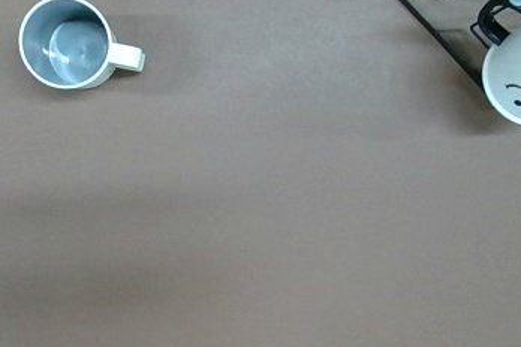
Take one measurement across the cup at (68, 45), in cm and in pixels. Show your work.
Actual span ≈ 9.2 cm
Endpoints: (30, 9), (106, 80)
Span in the image = √((106 − 30)² + (80 − 9)²) = 104 px
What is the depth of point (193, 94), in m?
0.614
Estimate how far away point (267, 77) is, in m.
0.609
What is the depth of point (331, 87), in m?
0.609
